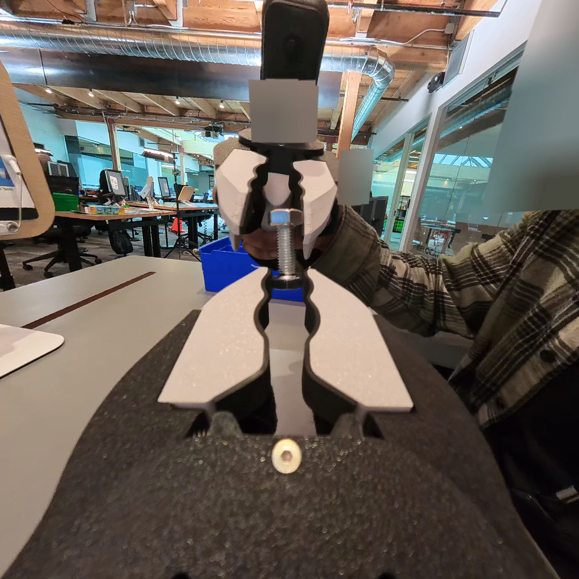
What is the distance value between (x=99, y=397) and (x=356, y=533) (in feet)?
1.034

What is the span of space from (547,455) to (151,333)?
47.9cm

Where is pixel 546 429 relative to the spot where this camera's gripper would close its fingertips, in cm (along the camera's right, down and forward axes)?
(23.2, 13.6, 7.5)

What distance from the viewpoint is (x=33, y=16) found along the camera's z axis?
341.4cm

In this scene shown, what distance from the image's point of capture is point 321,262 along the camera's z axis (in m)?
0.300

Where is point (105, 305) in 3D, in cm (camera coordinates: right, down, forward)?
(-34.8, 2.9, 46.0)

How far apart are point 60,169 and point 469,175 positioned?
5.145 m

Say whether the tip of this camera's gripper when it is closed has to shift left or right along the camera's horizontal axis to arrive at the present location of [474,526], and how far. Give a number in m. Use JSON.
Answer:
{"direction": "right", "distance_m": 0.032}

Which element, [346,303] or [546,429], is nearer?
[346,303]

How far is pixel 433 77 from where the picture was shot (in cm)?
343.6

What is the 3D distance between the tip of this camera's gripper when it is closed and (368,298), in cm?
25.1

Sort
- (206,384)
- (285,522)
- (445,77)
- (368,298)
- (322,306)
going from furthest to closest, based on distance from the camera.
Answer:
(445,77) → (368,298) → (322,306) → (206,384) → (285,522)

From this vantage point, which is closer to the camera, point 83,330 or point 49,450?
point 49,450

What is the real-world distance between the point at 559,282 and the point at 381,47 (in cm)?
451.0

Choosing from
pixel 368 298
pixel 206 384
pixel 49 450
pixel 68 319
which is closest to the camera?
pixel 206 384

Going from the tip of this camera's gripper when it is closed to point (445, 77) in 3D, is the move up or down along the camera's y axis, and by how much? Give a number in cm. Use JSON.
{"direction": "up", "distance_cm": 284.4}

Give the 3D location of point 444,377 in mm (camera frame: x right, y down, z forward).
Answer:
(294, 166, 460)

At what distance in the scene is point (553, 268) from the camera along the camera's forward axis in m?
0.266

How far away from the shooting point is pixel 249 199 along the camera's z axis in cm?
12.9

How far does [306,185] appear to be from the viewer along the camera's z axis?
0.491 ft

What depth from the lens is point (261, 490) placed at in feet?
0.147

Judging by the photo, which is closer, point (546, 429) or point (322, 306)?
point (322, 306)

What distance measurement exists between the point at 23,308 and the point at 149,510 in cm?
57.5

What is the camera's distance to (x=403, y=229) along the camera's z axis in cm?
424.9

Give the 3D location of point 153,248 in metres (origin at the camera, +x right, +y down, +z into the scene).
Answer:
(-1.839, -0.550, 3.295)

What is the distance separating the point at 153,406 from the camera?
0.202 feet

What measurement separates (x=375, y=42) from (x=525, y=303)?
167.94 inches
